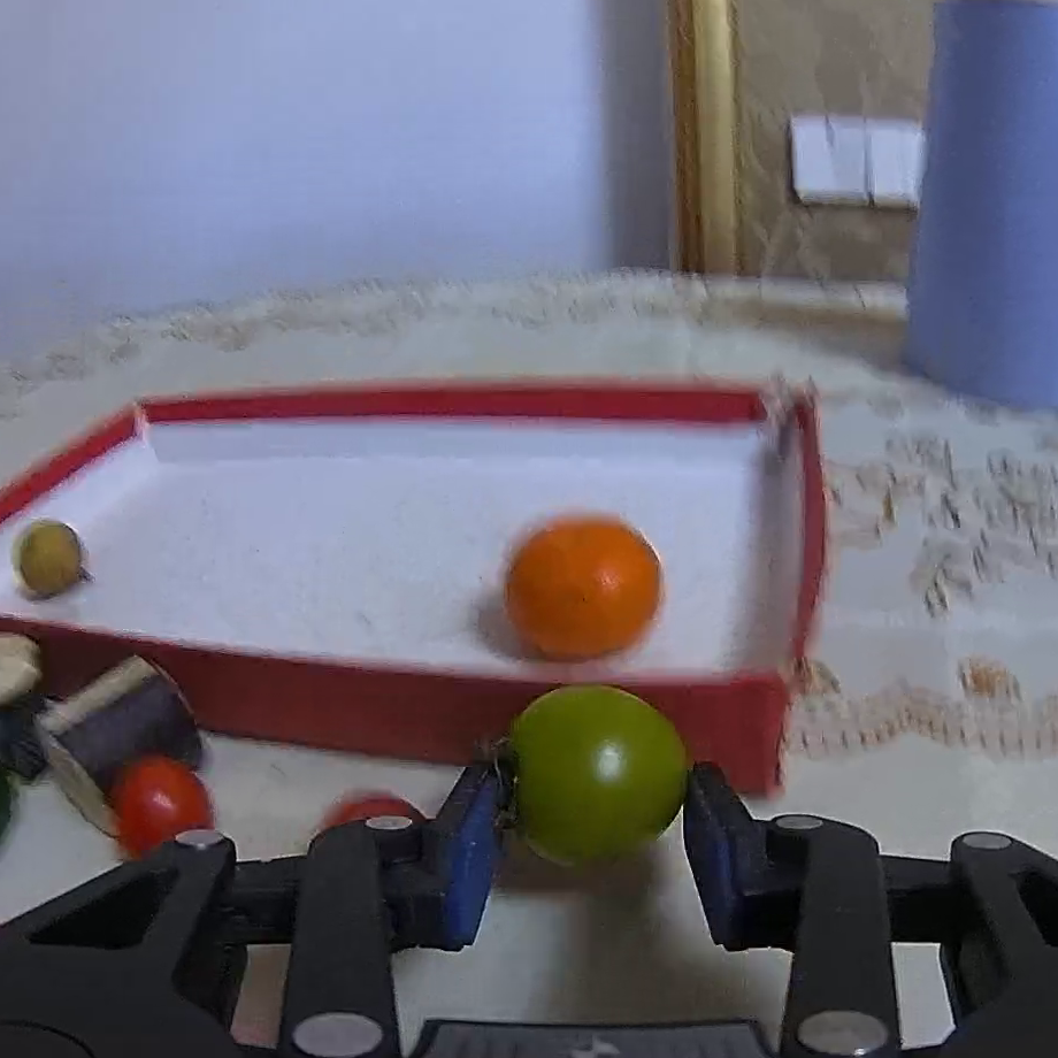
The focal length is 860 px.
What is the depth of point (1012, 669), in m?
0.23
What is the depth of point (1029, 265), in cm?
37.6
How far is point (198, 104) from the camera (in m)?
0.90
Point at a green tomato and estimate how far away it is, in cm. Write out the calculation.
Position in the image: (598, 774)
Endpoints: (592, 685), (610, 860)
Apparent size = sqrt((610 - 592)**2 + (860 - 685)**2) = 176 px
Physical size ~ 2.8 cm
Depth = focal length * physical size / apparent size = 860 * 2.8 / 176 = 13.7 cm
